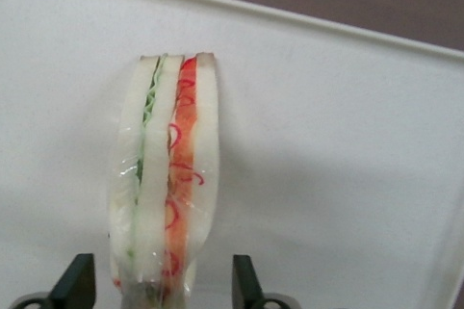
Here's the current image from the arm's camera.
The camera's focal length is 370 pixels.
Input: How far do the arm's fingertips sit from the sandwich located at (166,203) (metres)? Round it. Use a full sentence.
Output: The distance separating the sandwich located at (166,203) from the fingertips is 0.03 m.
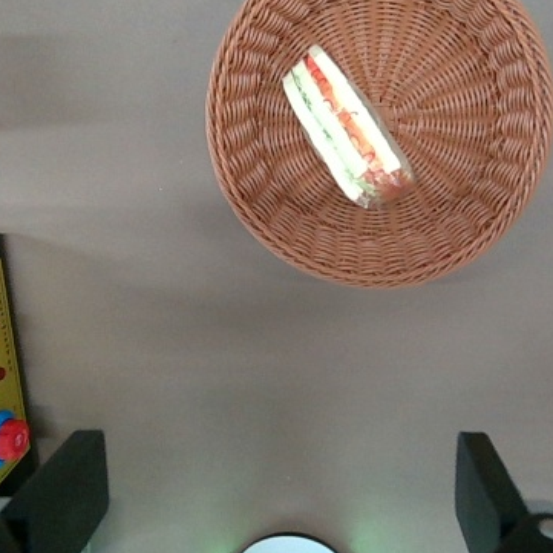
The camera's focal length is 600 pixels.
Input: How far do the arm's fingertips sit from the sandwich located at (345,126) (metres)? Round it. Use a full sentence.
Output: The distance separating the sandwich located at (345,126) from the fingertips is 0.33 m.
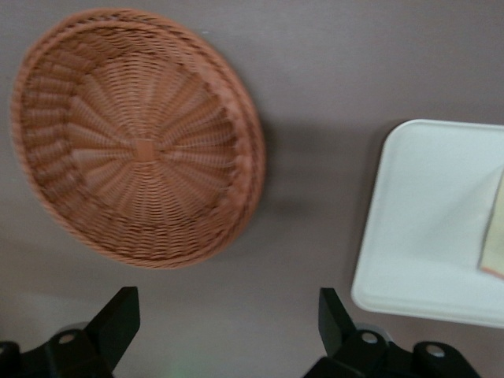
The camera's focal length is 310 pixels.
Input: How far do the arm's fingertips sit from the tray located at (424,220) (metres)? Round it. Use a full sentence.
Output: The distance separating the tray located at (424,220) from the fingertips is 0.32 m.
